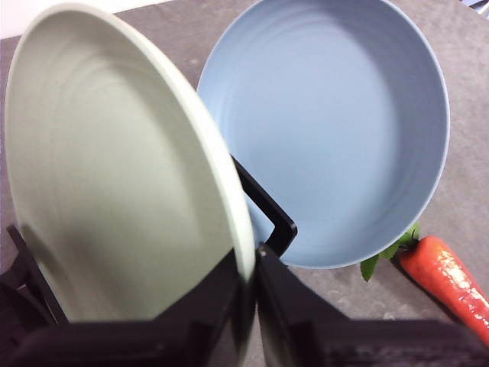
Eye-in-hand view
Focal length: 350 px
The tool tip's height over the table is 167 mm.
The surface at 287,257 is 35 mm above the table.
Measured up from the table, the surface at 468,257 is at 0 mm.
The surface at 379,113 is 134 mm above the table.
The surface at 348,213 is 79 mm above the table.
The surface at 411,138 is 138 mm above the table.
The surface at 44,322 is 16 mm above the table.
